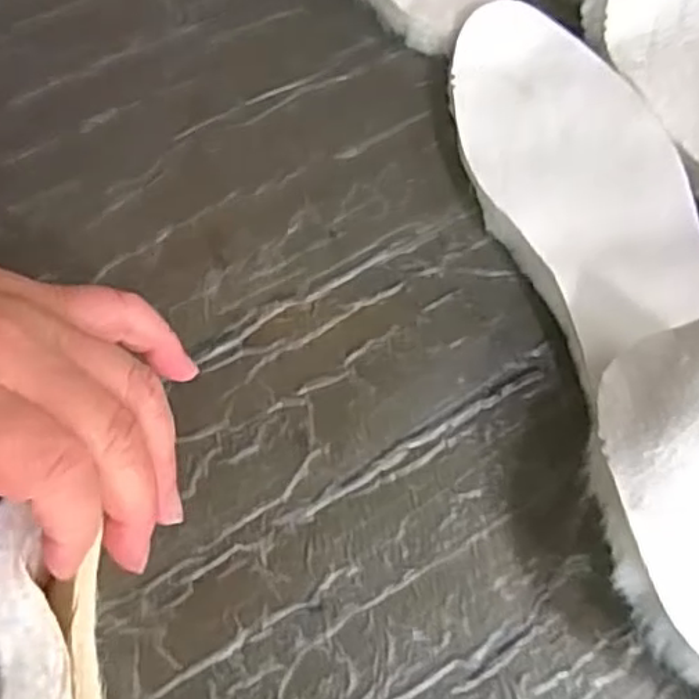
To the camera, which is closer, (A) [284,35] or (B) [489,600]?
(B) [489,600]

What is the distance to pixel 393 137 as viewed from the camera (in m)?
0.385

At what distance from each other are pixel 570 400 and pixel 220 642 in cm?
17.4

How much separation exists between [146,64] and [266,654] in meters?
0.281

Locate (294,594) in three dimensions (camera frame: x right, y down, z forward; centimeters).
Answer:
(-2.2, 9.2, 30.9)

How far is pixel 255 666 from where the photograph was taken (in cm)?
29.8

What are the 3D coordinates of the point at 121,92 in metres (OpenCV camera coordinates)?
(-0.115, -0.130, 0.379)

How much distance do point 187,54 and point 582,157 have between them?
202 mm

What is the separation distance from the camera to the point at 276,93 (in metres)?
0.389

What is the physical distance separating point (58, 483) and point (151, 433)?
0.041 m

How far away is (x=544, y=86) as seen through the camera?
15.16 inches

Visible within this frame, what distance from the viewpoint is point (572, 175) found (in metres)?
0.367

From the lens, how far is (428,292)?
36.1cm

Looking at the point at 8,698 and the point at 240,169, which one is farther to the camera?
the point at 240,169

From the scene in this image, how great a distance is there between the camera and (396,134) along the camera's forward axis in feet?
1.267

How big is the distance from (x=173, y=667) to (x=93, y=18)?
0.315m

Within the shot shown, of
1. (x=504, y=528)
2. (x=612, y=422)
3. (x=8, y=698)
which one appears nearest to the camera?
(x=8, y=698)

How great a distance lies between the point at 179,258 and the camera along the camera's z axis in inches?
13.89

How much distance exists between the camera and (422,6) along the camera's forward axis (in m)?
0.389

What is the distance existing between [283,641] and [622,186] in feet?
0.807

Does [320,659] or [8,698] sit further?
[320,659]

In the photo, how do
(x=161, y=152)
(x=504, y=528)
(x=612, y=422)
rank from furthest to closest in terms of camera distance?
(x=161, y=152) → (x=504, y=528) → (x=612, y=422)

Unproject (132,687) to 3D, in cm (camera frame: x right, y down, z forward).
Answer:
(-7.9, 12.0, 29.0)
